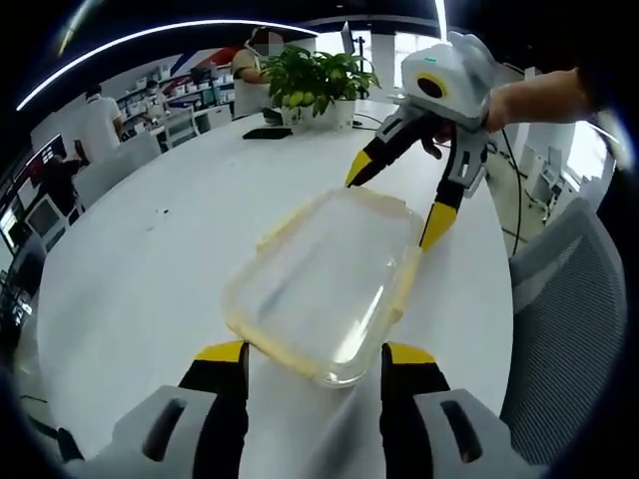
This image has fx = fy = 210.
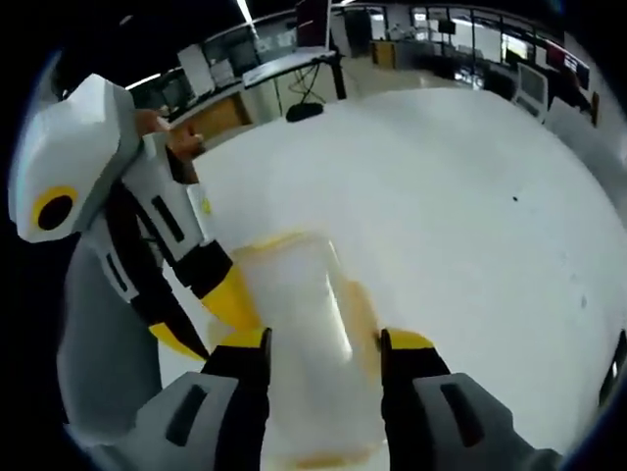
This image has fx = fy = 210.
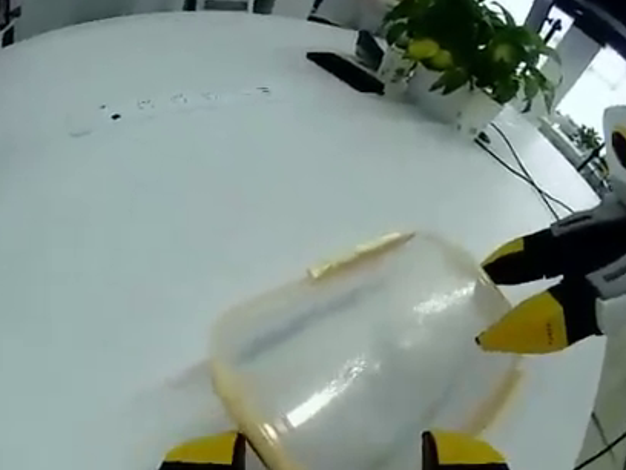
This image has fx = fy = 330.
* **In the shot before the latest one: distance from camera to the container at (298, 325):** 0.194m.
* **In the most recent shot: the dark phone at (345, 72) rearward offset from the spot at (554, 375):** 0.322m.
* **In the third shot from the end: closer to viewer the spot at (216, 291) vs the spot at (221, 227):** The spot at (216, 291).
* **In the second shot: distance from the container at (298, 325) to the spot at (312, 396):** 0.075m.
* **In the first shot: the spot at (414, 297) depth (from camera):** 0.201m.
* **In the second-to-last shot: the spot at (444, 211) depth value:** 0.229m.
